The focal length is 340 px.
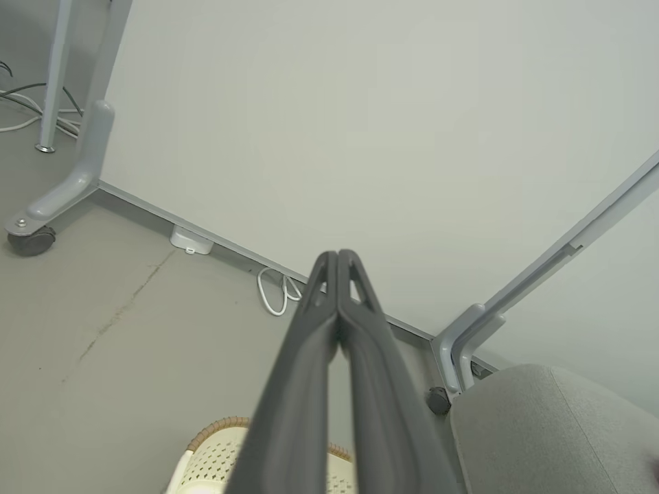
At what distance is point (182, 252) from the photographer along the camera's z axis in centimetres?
78.9

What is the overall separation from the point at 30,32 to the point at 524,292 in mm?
1808

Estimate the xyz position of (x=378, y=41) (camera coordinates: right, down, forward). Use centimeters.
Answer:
(8.3, -34.8, 54.7)

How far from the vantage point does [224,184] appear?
0.703 m

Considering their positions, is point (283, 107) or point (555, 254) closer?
point (283, 107)

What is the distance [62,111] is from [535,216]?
123.4 centimetres

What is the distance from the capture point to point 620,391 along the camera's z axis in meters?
1.042

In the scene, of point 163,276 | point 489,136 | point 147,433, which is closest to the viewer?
point 147,433

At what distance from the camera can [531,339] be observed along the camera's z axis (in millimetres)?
934

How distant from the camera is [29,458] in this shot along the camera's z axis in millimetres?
415

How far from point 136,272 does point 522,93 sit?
81.8 cm

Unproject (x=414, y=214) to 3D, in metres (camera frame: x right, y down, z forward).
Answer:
(0.188, -0.072, 0.725)

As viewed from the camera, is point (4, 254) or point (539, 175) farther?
point (539, 175)

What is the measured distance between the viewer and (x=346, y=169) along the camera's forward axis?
26.59 inches

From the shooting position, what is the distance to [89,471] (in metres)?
0.437

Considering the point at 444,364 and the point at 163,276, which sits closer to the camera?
the point at 163,276

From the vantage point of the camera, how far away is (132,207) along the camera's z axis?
2.654 feet

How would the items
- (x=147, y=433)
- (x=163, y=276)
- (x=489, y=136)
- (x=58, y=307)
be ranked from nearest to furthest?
1. (x=147, y=433)
2. (x=58, y=307)
3. (x=489, y=136)
4. (x=163, y=276)

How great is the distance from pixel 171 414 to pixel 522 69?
82.5cm

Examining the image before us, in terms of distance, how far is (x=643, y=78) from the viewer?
552 millimetres

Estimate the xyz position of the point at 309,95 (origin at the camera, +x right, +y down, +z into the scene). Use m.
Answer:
(-0.036, -0.275, 0.600)

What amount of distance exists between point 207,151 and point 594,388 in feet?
2.806

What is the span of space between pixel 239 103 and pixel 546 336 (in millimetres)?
990
